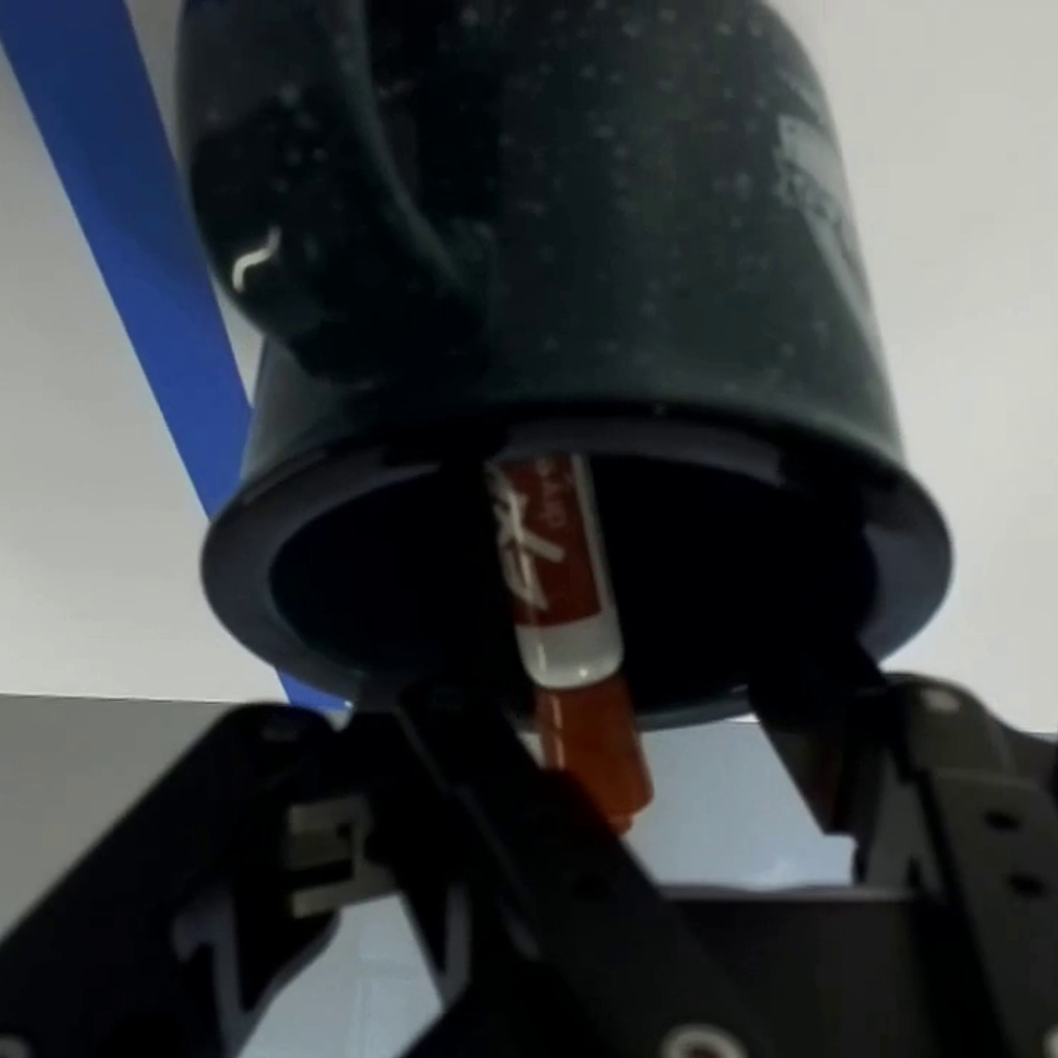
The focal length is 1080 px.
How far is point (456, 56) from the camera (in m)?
0.146
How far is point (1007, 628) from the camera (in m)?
0.348
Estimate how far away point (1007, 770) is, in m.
0.109
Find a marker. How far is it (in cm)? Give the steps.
Location: (563, 588)
Edges: (521, 656), (620, 636)
Size in pixels = sqrt((620 - 521)**2 + (656 - 636)**2) = 101 px
Real size ~ 1.6 cm
Depth = focal length * real size / size in pixels = 1080 * 1.6 / 101 = 17.1 cm
